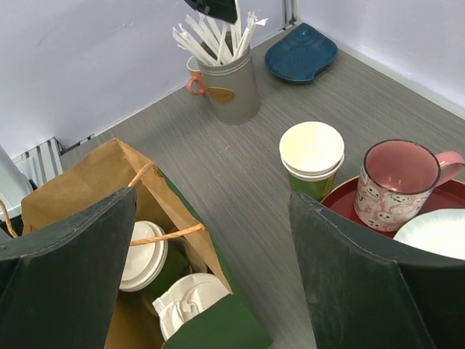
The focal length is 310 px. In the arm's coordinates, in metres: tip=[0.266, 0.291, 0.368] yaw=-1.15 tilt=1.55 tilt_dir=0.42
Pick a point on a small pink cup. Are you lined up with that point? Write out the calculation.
Small pink cup: pixel (401, 171)
Going straight down, the gripper lands at: (269, 330)
Offset right in the image ≈ 0.195 m
Offset up in the image ≈ 0.153 m
Image right, in the arm's axes = (cos(yaw), sin(yaw)) = (cos(-1.15), sin(-1.15)) = (0.408, -0.913)
Image up, in the arm's axes = (-sin(yaw), cos(yaw)) = (0.913, 0.408)
Move = offset right · image right + offset up · image up = 0.195 · (0.408, -0.913) + 0.153 · (0.913, 0.408) = (0.219, -0.116) m
Target = tip + move = (0.266, 0.291) + (0.219, -0.116) = (0.485, 0.175) m
Length of the move = √(0.219² + (-0.116)²) = 0.248 m
Lined up (within 0.02 m)? 0.248 ≥ 0.02, so no
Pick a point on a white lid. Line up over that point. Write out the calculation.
White lid: pixel (311, 146)
Going straight down, the gripper lands at: (269, 330)
Offset right in the image ≈ 0.093 m
Offset up in the image ≈ 0.206 m
Image right, in the arm's axes = (cos(yaw), sin(yaw)) = (cos(-1.15), sin(-1.15)) = (0.408, -0.913)
Image up, in the arm's axes = (-sin(yaw), cos(yaw)) = (0.913, 0.408)
Move = offset right · image right + offset up · image up = 0.093 · (0.408, -0.913) + 0.206 · (0.913, 0.408) = (0.226, -0.001) m
Target = tip + move = (0.266, 0.291) + (0.226, -0.001) = (0.492, 0.290) m
Length of the move = √(0.226² + (-0.001)²) = 0.226 m
Lined up to begin with (within 0.02 m)? 0.226 ≥ 0.02, so no
